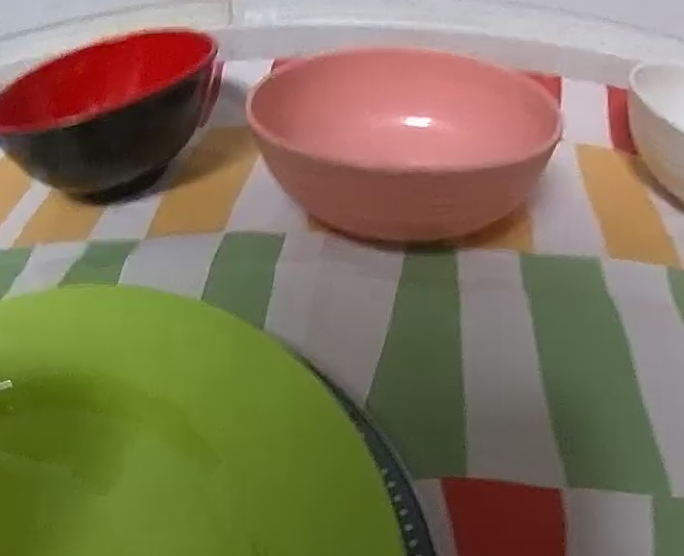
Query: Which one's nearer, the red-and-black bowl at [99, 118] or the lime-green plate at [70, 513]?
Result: the lime-green plate
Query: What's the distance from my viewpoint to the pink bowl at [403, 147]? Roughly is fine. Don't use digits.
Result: twenty-five centimetres
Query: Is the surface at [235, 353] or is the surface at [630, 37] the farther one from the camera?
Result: the surface at [630, 37]
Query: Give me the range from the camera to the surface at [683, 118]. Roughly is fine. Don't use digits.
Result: twenty-eight centimetres
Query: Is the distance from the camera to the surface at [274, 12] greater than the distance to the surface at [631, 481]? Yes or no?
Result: yes
